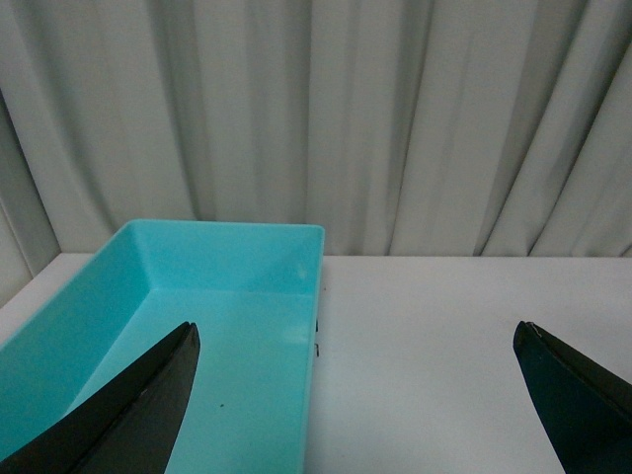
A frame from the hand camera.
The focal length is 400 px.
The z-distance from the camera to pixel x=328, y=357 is 17 inches.
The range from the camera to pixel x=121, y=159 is 20 inches.
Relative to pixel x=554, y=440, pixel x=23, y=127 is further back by 16 inches.
